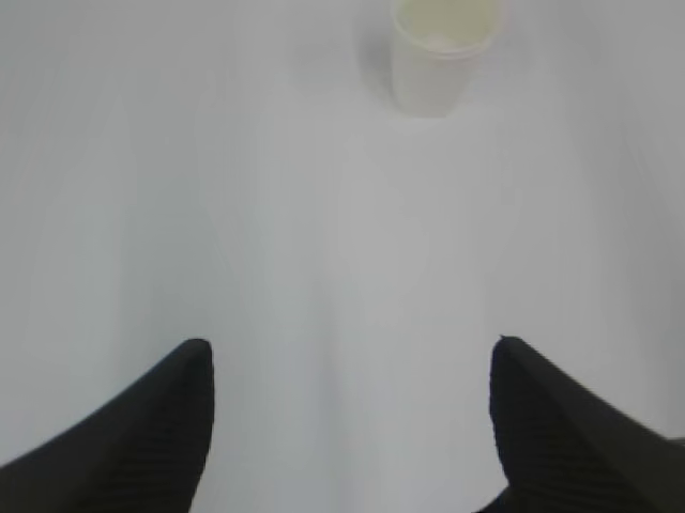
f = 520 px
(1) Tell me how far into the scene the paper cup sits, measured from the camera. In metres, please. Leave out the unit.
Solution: 0.329
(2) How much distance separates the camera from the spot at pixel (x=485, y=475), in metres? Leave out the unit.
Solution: 0.321
